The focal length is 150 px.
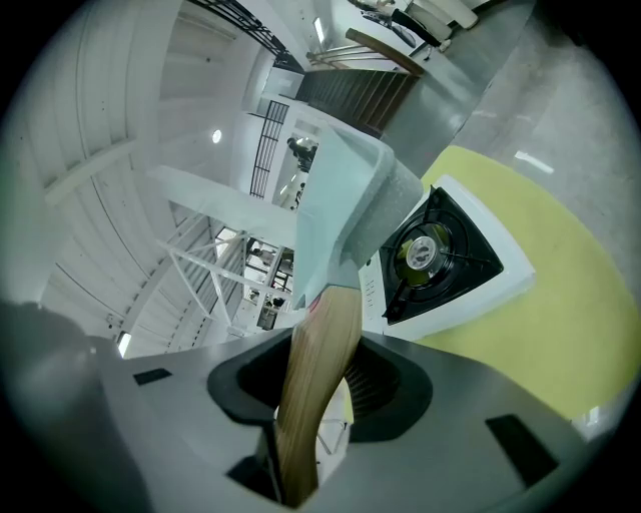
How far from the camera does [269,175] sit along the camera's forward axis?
659.5 centimetres

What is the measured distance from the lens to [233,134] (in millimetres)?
5297

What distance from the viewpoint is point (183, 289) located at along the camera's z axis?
9.076 ft

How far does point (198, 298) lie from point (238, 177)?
23.524ft

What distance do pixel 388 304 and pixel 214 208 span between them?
1.480 meters

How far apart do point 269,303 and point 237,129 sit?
777.5 cm

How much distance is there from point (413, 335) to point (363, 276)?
9.11 inches

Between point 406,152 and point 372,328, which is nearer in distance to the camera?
point 372,328

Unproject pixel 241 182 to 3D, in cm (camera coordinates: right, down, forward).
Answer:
(-400.1, -373.1, 687.6)

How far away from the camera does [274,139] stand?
17.866ft

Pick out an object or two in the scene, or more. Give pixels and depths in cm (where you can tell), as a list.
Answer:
- pan [346, 200]
- wooden handle [321, 370]
- black burner [434, 249]: 23.8 cm

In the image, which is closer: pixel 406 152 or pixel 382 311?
pixel 382 311

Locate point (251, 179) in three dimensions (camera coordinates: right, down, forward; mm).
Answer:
(-3397, -3789, 6787)

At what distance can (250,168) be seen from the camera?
6391 mm

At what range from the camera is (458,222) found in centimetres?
20.4

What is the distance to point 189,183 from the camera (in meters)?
1.088

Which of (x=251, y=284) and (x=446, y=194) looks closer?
(x=446, y=194)

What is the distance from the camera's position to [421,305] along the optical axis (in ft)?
0.754
